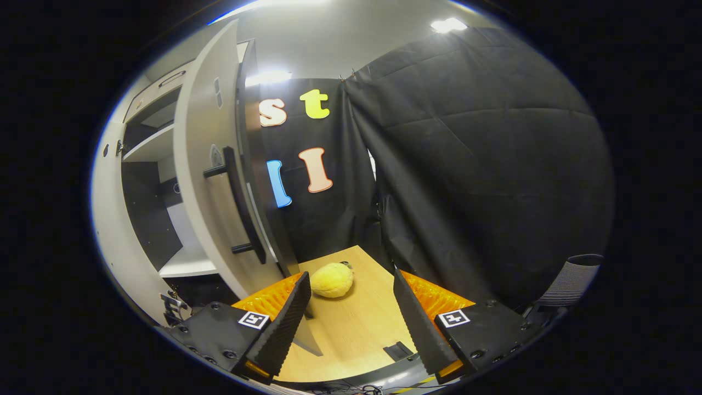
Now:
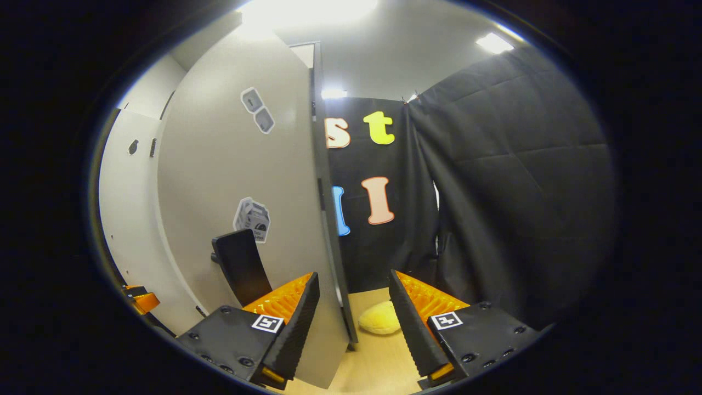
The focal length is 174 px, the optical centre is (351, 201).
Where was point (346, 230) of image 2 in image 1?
[288, 200]
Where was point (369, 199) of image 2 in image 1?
[307, 170]
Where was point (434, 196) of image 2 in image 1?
[369, 161]
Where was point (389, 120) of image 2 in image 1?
[325, 97]
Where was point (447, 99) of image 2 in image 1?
[379, 74]
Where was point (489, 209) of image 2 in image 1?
[419, 169]
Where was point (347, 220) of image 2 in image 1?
[288, 191]
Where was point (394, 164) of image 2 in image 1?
[330, 136]
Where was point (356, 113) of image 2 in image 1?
[294, 92]
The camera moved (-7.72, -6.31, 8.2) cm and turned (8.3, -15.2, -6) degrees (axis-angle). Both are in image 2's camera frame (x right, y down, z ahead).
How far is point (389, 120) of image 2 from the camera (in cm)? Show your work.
Same point in image 1: (325, 97)
Lens distortion: too large to triangulate
Estimated depth ≈ 107.1 cm
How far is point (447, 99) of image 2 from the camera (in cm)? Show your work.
Same point in image 1: (379, 74)
Lens distortion: too large to triangulate
Estimated depth ≈ 71.1 cm
